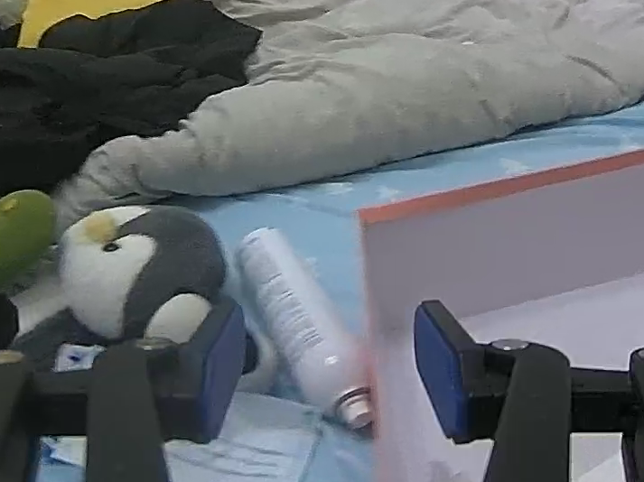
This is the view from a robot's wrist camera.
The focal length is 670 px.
Q1. Estimate the camera-relative 3D coordinates of the bottle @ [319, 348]. Units: metres. Axes: x right, y down, z forward.
A1. [-0.007, 0.135, 0.458]

